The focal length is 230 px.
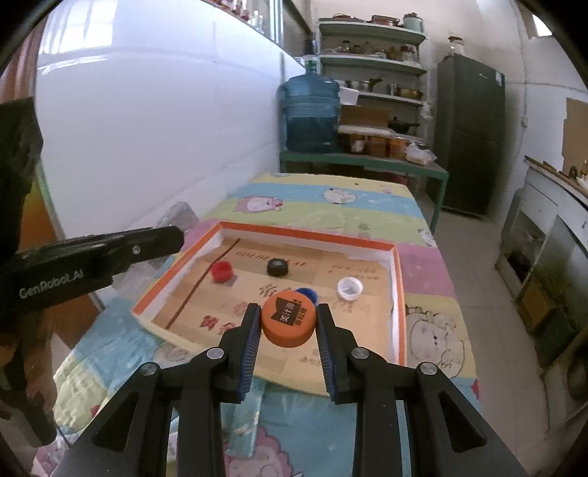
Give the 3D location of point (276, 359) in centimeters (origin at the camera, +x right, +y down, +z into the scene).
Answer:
(-1.4, 10.9, 21.0)

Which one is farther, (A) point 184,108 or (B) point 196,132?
(B) point 196,132

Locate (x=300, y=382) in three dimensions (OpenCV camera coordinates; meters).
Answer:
(0.009, 0.111, 0.169)

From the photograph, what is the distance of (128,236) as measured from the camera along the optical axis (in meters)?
0.10

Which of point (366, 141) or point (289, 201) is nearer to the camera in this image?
point (289, 201)

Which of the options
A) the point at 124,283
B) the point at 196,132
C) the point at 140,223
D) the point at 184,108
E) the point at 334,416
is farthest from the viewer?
the point at 196,132

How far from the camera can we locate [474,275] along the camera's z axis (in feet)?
3.30

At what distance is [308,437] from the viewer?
0.14 metres

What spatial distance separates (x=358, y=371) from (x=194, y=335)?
21.6 cm

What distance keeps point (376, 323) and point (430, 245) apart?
0.759 feet

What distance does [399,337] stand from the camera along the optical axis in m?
0.20

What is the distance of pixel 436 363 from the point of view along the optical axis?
18.5 centimetres

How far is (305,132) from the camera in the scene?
0.97 metres

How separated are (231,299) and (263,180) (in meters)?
0.51

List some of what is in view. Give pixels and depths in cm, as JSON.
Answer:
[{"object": "tray", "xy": [398, 311], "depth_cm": 22.5}, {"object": "orange cap", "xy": [289, 321], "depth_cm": 11.1}]

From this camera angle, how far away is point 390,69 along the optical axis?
57.22 inches

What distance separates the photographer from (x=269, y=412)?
0.16 meters

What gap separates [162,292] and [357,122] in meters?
1.10
